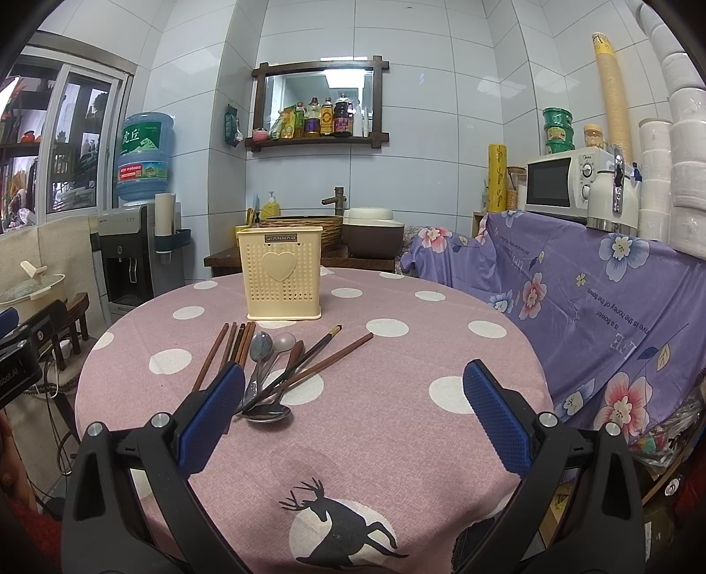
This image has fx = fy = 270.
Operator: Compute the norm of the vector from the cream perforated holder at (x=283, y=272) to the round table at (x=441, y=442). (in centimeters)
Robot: Just about 34.3 cm.
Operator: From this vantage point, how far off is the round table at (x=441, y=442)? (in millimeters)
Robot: The camera is 204 mm from the round table at (x=441, y=442).
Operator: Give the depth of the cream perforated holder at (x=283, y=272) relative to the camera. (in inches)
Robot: Maybe 17.2 in.
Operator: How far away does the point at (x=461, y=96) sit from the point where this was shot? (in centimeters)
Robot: Close to 118.3 cm.
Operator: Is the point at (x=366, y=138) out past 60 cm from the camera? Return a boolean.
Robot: true
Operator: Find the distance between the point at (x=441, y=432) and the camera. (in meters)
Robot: Roughly 0.216 m.
